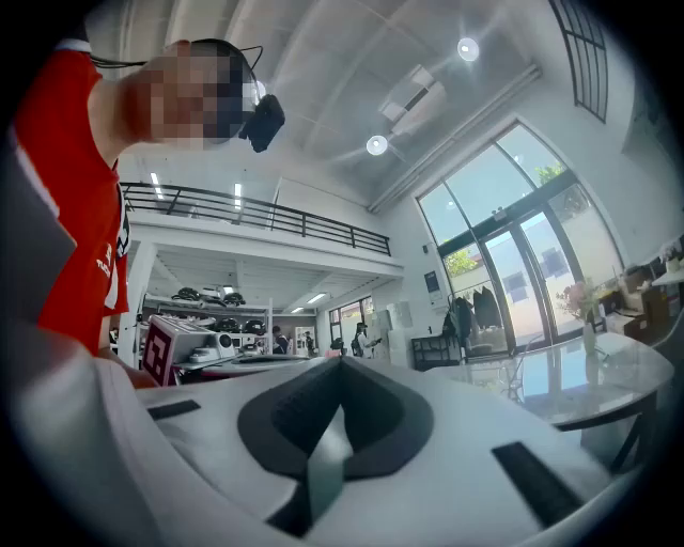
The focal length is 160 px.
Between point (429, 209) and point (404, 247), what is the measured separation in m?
1.29

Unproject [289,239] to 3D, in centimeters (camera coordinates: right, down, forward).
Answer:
(-94.1, -59.6, 280.6)

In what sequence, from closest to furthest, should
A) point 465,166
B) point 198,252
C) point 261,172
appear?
point 198,252
point 465,166
point 261,172

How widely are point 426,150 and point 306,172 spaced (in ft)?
11.24

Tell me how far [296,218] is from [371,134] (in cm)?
309.5

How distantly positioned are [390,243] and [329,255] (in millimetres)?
2264

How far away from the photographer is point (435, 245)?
366.7 centimetres

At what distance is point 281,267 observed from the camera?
349.1cm

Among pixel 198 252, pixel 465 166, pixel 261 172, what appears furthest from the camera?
pixel 261 172

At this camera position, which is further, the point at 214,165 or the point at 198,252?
the point at 214,165

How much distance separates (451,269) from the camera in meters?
3.39

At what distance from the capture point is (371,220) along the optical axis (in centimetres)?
471.1

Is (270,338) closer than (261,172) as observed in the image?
Yes

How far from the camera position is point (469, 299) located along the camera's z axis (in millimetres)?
2826

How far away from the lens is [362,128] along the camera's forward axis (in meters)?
3.36

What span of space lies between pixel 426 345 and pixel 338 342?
376.3 centimetres

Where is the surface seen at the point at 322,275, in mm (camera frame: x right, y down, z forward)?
(-460, 55, 3872)

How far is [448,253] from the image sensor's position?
135.40 inches

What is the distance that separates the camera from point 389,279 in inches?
175.82

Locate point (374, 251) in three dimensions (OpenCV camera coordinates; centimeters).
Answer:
(90.1, -57.6, 429.0)

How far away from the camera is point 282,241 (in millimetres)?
2725

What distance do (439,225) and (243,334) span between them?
4780 millimetres
